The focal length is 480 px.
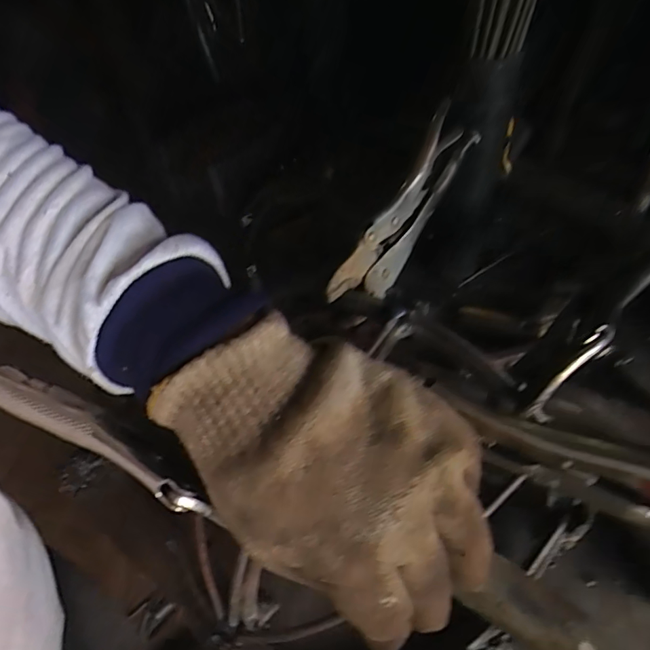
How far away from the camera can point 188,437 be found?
0.664ft

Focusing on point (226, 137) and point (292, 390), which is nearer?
point (292, 390)

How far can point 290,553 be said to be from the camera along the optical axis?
18.2cm

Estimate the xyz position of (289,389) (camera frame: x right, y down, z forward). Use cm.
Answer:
(-1.5, 2.7, 19.9)

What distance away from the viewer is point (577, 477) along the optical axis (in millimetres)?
206

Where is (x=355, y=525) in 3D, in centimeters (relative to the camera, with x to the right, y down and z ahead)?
(1.1, 7.3, 17.5)

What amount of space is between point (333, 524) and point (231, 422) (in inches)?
2.19

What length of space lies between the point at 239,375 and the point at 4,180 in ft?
0.490

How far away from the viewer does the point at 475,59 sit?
33.5cm

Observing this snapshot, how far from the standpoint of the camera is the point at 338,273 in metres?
0.298

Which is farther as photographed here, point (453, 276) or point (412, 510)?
point (453, 276)

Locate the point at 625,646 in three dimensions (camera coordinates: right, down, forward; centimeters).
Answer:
(16.6, 17.7, 26.4)

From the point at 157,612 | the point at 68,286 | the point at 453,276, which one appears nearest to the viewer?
the point at 68,286

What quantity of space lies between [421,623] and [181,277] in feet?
0.632

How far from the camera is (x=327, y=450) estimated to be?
186 millimetres

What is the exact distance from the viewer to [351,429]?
19.3 cm

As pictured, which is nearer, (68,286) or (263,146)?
(68,286)

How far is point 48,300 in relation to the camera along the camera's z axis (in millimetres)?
213

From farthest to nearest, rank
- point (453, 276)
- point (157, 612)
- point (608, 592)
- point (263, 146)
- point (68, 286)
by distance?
point (263, 146) > point (157, 612) > point (453, 276) > point (608, 592) > point (68, 286)

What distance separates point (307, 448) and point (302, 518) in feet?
0.083

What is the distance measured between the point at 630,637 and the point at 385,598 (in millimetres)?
183

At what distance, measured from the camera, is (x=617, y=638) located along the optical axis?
0.265m

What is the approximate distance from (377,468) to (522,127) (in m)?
0.402
